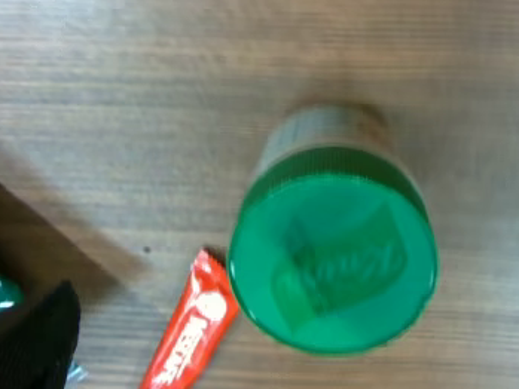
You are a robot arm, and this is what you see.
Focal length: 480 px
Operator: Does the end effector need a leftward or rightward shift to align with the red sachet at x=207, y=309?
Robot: Left
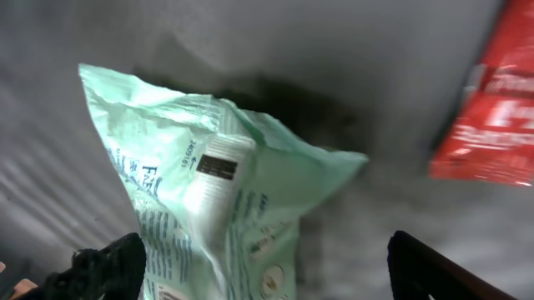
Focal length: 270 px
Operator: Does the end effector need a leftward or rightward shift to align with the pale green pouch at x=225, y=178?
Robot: Left
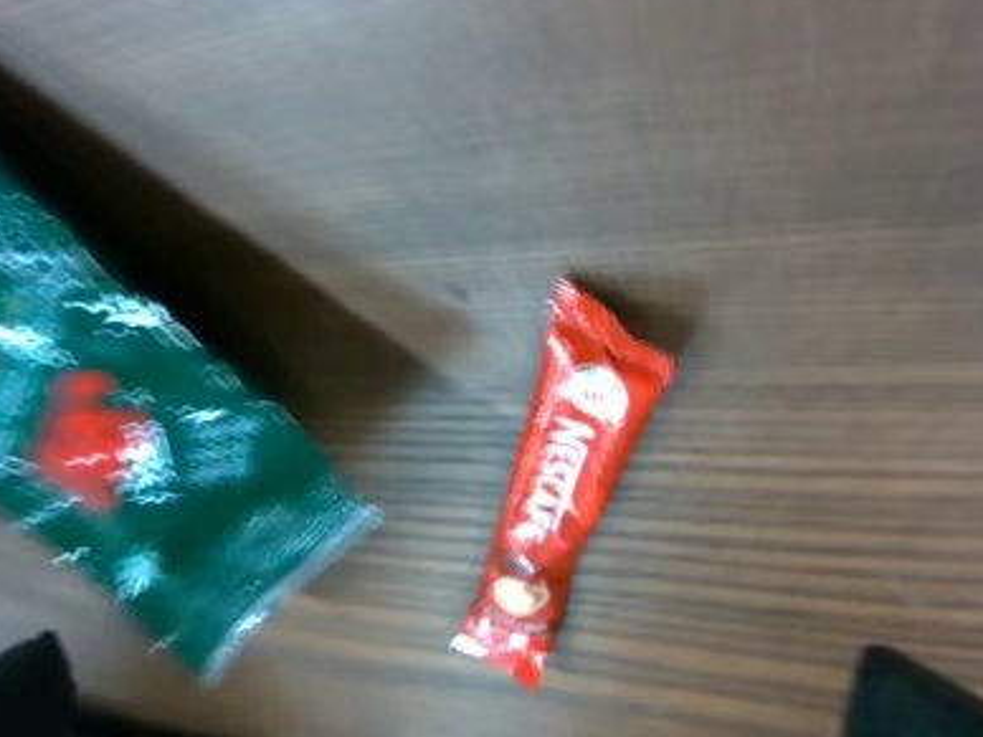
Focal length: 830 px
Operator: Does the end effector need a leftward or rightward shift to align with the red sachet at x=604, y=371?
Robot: Right
